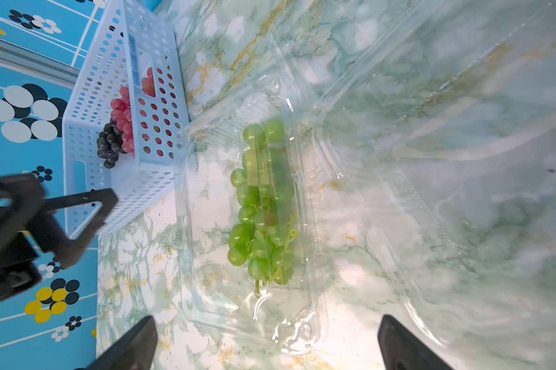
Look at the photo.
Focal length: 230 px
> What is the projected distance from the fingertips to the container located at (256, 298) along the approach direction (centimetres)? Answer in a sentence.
To be level with the container located at (256, 298), the gripper must still advance 10.2 centimetres.
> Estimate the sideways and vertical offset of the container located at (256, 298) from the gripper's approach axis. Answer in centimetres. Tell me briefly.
Move 0.6 centimetres to the left and 9.9 centimetres down.
